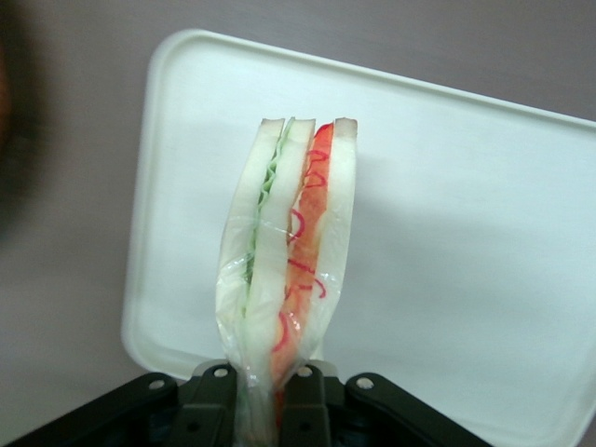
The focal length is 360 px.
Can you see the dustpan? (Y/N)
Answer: N
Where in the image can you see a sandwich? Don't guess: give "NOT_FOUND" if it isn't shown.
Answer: <288, 280>
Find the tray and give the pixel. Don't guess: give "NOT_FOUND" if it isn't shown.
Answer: <467, 234>
